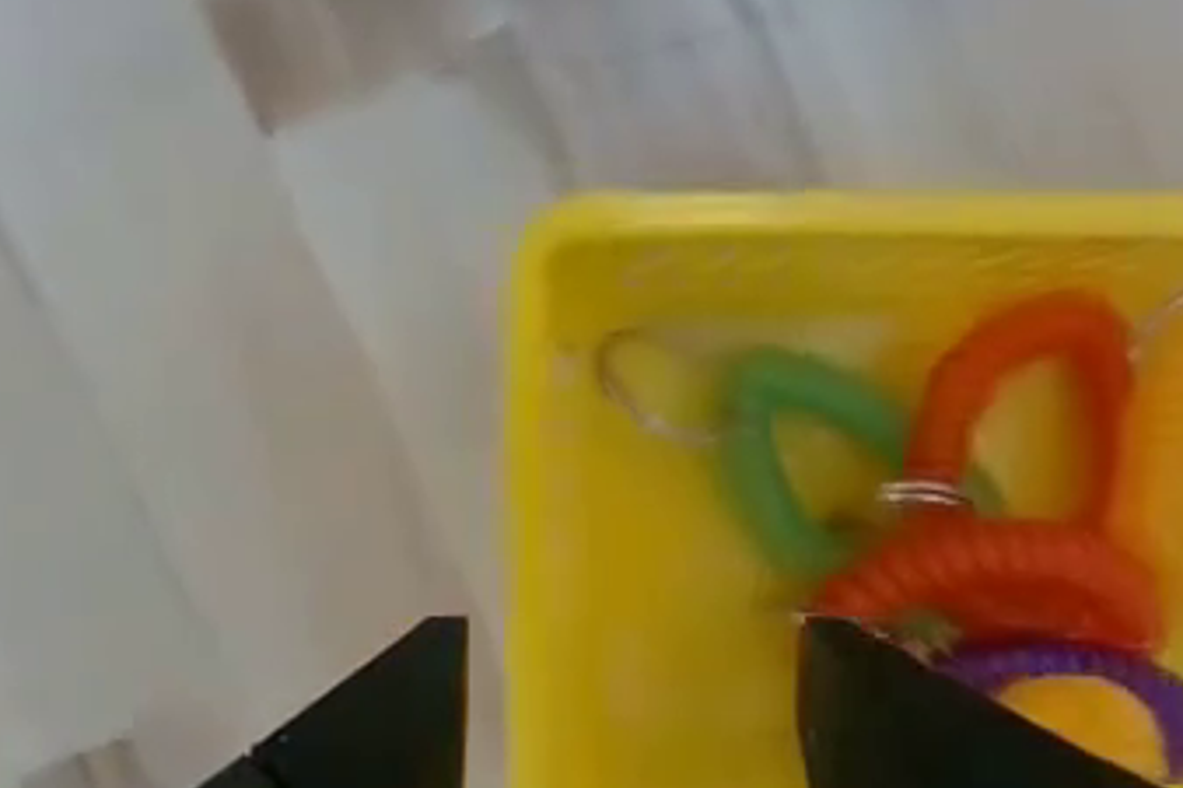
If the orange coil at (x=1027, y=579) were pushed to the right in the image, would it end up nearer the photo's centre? no
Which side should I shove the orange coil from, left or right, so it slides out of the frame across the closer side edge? left
